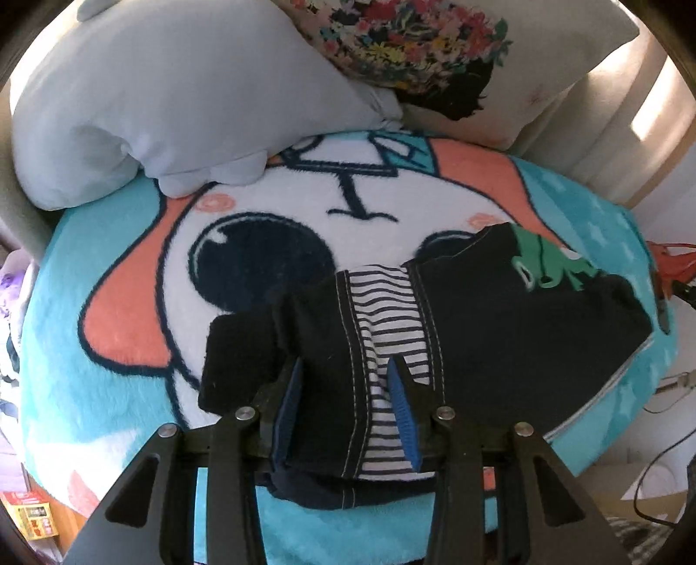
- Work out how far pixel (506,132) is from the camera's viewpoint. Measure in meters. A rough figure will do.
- Around 0.25 meters.
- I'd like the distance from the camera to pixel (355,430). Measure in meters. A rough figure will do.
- That's 0.11 meters.
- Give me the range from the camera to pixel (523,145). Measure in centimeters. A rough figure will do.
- About 30 centimeters.
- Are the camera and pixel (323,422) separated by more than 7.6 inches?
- No
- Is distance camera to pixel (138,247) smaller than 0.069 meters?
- No
